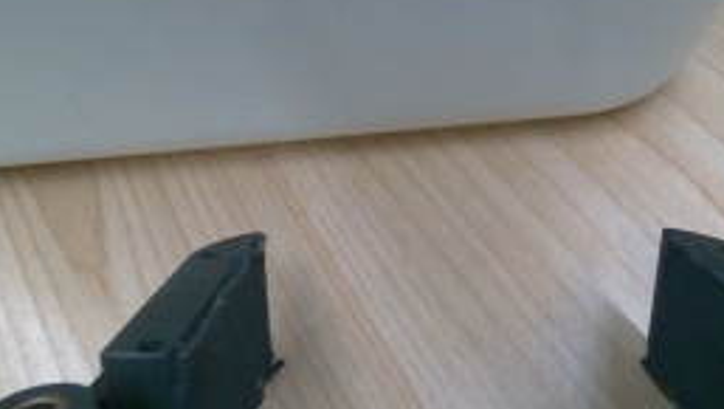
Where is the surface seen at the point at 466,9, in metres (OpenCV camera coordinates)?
(0.017, -0.031, 0.098)

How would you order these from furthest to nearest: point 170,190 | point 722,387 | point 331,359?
point 170,190 → point 331,359 → point 722,387

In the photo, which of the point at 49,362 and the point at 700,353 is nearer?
the point at 700,353

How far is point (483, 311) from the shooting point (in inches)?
4.27

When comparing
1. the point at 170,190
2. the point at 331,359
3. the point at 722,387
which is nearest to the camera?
the point at 722,387

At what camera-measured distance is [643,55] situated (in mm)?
111

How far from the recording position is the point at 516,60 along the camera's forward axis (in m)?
0.109

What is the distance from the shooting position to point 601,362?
102mm

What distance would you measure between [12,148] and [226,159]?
0.128 feet

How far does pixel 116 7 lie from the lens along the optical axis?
0.093 metres

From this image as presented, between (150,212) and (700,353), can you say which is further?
(150,212)

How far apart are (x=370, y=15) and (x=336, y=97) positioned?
0.020m

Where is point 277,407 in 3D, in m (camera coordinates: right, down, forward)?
(-0.014, 0.034, 0.102)

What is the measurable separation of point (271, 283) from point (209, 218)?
0.020 m

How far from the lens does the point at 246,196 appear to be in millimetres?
125

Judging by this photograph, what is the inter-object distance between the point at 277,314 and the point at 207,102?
0.131ft

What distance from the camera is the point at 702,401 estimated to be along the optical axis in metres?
0.074

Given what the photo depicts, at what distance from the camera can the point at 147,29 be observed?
0.320ft

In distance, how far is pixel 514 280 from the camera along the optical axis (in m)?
0.111

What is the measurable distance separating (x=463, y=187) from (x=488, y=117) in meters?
0.015

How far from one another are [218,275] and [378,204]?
50mm

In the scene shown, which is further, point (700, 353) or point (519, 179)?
point (519, 179)

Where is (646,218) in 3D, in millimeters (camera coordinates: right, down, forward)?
(56, 3, 116)
